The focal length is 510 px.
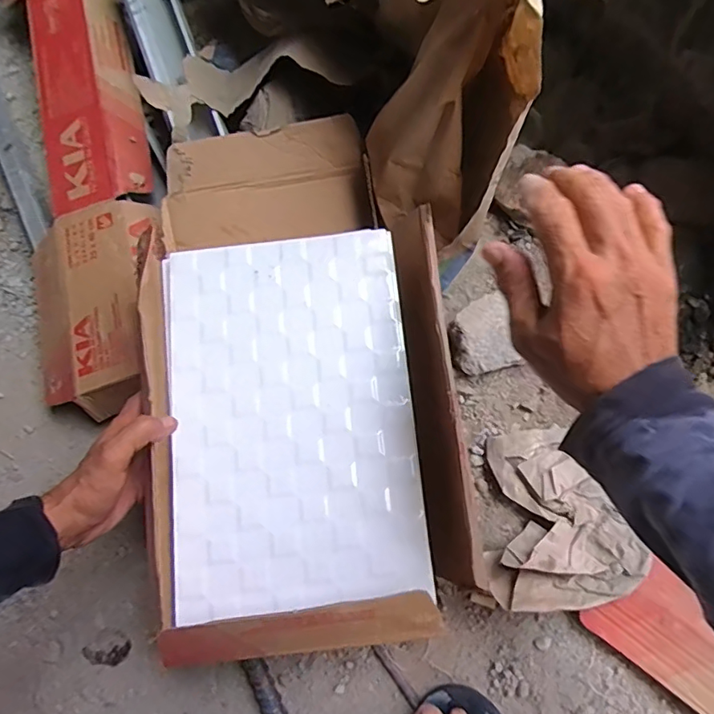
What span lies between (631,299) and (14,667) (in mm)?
779

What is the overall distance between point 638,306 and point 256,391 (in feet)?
1.24

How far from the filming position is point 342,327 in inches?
21.87

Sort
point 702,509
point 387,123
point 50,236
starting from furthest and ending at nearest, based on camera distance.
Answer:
point 50,236, point 387,123, point 702,509

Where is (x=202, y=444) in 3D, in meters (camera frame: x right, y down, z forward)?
(-0.165, 0.093, 0.548)

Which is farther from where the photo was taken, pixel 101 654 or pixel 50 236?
pixel 50 236

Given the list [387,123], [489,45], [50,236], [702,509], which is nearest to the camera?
[702,509]

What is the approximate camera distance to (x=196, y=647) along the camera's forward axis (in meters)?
0.45

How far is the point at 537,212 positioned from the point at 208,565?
43.9 centimetres

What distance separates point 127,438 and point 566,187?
0.39 m

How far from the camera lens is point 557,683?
502 mm

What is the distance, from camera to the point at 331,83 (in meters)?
0.63

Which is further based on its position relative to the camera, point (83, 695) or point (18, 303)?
point (18, 303)

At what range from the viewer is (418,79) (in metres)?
0.52

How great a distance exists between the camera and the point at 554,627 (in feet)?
1.69

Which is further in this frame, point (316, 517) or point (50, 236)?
point (50, 236)

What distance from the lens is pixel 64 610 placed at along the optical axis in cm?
62.5

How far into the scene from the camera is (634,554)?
48.0 centimetres

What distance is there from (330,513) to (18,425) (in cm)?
48.9

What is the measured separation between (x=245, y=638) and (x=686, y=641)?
1.323 ft

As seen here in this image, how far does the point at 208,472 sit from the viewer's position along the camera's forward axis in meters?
0.54

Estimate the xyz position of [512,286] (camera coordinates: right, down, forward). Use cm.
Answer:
(9.7, -4.4, 32.1)

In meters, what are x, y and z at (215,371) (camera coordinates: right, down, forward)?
(-0.154, 0.016, 0.557)
